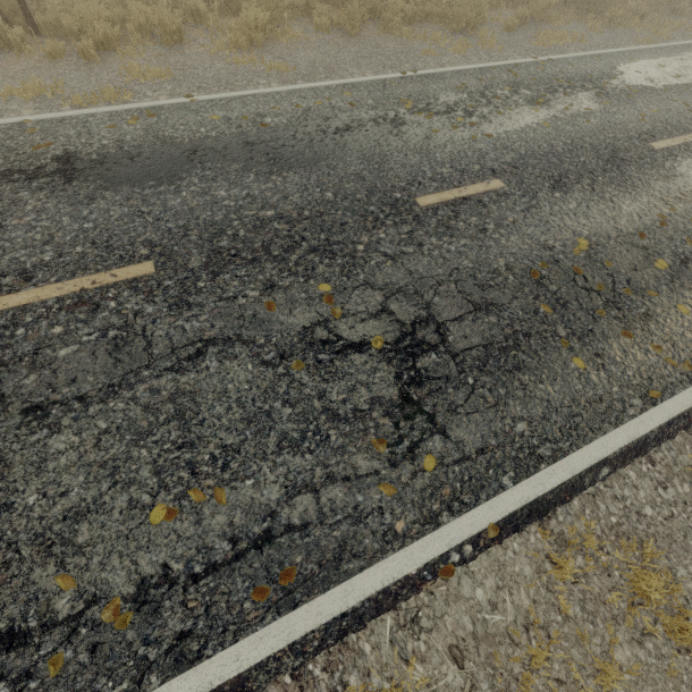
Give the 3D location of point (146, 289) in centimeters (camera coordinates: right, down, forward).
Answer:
(-212, -60, 381)

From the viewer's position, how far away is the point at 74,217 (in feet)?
13.8

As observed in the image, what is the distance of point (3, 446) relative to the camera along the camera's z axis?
2.91 meters

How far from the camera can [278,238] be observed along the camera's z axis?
4.39 m

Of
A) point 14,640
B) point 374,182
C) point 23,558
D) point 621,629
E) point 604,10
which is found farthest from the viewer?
point 604,10

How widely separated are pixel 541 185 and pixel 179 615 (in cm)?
673

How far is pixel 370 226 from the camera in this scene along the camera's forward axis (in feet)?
15.4

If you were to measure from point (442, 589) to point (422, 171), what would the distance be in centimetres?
520

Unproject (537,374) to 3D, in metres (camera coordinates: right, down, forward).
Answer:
(2.04, 0.31, 3.92)

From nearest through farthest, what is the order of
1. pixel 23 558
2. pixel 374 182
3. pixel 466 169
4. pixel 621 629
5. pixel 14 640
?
pixel 14 640, pixel 23 558, pixel 621 629, pixel 374 182, pixel 466 169

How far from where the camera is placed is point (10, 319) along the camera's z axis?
3.46 m

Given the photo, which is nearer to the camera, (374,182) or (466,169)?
(374,182)

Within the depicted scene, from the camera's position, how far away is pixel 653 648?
9.80 ft

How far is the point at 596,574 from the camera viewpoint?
10.5 feet

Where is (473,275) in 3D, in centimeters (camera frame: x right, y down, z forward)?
(156, -87, 448)

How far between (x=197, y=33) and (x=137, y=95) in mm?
2789

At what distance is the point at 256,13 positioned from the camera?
7.06 m

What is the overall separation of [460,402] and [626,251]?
11.8ft

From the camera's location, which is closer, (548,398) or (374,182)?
(548,398)

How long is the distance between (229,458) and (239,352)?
1.03m

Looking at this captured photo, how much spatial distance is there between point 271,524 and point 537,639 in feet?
7.49

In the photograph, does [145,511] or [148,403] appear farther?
[148,403]

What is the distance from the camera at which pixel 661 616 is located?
120 inches
